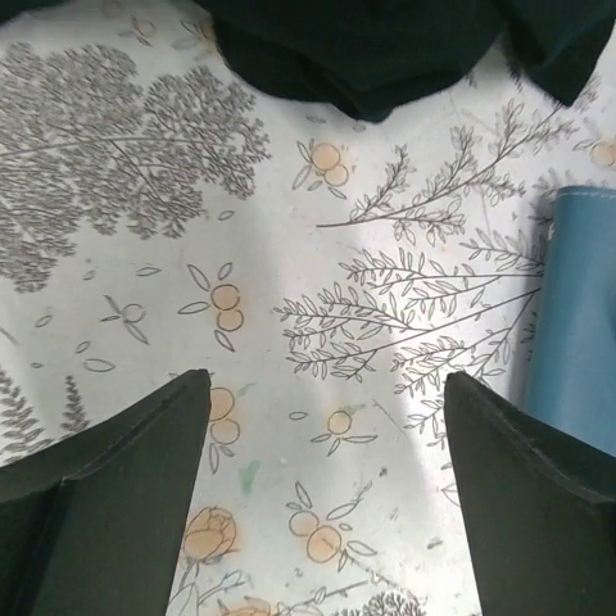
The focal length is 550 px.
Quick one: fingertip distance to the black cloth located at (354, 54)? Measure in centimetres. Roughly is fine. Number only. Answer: 9
